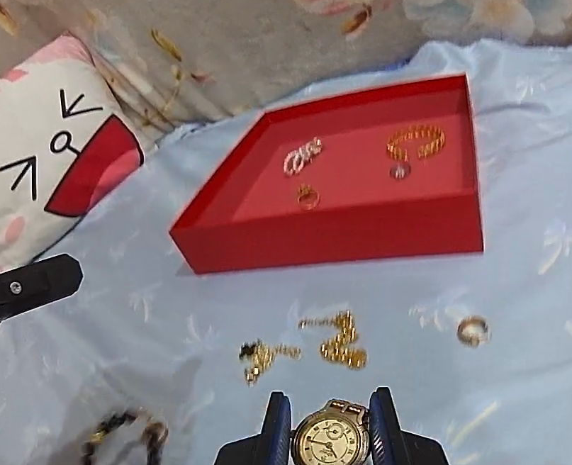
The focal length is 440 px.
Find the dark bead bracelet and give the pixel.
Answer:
(118, 459)

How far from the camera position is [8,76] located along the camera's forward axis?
24.63 inches

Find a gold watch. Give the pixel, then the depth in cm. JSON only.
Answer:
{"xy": [332, 446], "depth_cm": 10.2}

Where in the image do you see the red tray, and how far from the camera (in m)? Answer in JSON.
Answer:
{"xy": [328, 246], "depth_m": 0.312}

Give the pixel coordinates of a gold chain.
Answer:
(343, 342)

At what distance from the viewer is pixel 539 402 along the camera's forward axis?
0.566 feet

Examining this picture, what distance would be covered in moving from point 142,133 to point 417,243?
22.52 inches

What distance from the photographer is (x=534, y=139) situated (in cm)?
35.6

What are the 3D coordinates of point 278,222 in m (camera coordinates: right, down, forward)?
(-0.006, -0.007, 0.311)

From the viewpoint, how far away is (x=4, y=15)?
2.120 feet

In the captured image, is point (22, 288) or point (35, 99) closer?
point (22, 288)

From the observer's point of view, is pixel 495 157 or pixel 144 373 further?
pixel 495 157

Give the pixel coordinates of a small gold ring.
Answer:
[472, 329]

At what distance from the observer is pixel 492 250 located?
271 millimetres

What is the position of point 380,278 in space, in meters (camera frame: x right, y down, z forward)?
(0.064, 0.030, 0.290)

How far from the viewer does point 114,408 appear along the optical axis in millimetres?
279

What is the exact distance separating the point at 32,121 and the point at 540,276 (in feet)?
2.263

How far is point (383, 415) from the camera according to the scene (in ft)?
0.323

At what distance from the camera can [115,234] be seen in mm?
534

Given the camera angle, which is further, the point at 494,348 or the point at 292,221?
the point at 292,221

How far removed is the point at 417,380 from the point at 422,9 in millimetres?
495

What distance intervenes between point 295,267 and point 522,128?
0.856 ft

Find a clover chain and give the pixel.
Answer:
(261,356)
